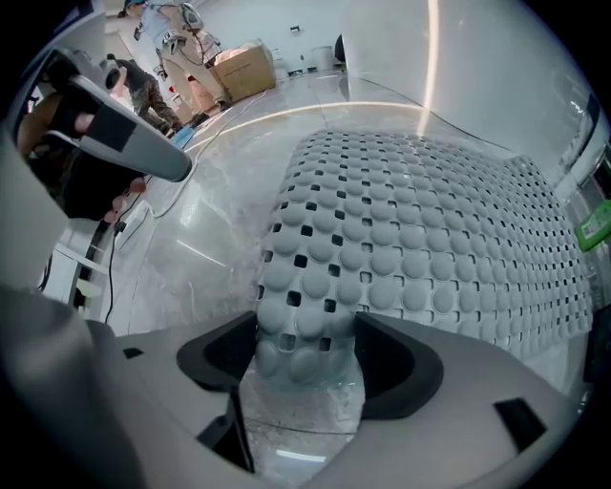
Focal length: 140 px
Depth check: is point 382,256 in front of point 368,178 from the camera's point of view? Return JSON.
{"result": true}
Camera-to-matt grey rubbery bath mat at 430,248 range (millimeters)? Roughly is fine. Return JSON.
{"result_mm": 107}
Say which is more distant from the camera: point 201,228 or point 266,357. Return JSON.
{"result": "point 201,228"}
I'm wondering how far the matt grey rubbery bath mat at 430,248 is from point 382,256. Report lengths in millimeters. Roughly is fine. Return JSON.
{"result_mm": 49}
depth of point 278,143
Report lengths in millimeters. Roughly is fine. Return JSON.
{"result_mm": 254}
